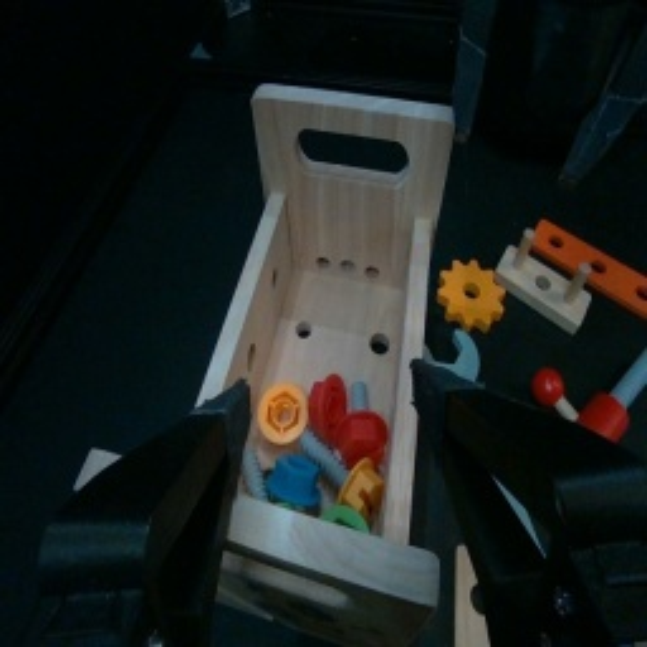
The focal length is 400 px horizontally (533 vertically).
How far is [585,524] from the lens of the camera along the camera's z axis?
0.232ft

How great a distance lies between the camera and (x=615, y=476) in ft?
0.238

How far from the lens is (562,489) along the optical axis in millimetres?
72

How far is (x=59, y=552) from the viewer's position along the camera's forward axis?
6.9 centimetres

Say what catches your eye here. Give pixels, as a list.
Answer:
- wooden box (342, 304)

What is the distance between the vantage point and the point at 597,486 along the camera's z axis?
0.072 metres

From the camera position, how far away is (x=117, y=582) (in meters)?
0.069

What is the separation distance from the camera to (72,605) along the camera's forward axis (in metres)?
0.069

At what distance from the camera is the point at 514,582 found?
100 mm
